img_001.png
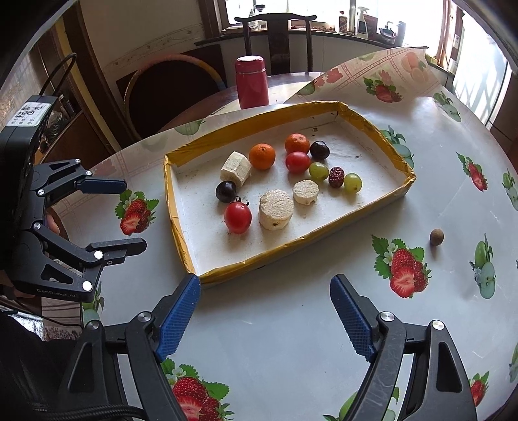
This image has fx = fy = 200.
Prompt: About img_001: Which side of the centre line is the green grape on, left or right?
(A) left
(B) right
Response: B

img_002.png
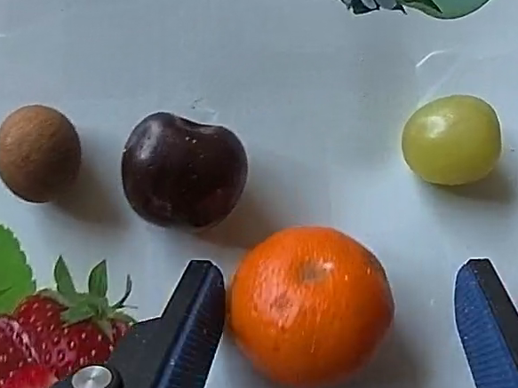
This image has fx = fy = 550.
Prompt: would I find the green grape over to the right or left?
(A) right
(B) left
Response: A

